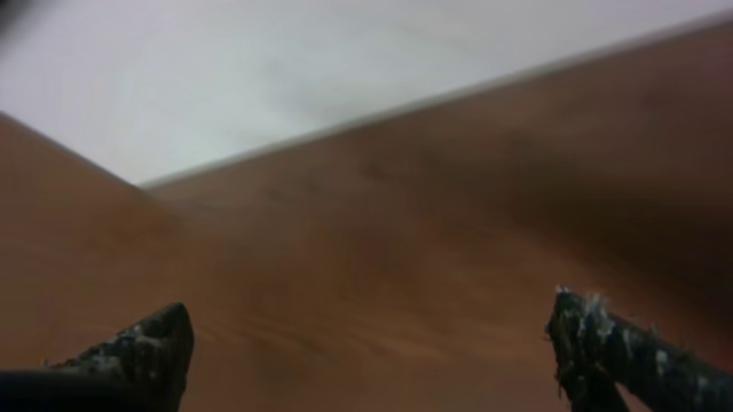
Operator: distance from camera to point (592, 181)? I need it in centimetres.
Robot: 36.8 centimeters
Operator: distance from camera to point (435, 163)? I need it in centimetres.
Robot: 48.0 centimeters
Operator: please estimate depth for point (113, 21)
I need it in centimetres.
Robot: 51.4 centimeters
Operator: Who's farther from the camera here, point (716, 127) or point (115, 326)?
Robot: point (115, 326)
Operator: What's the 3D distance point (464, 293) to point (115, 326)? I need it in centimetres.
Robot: 61.4 centimeters
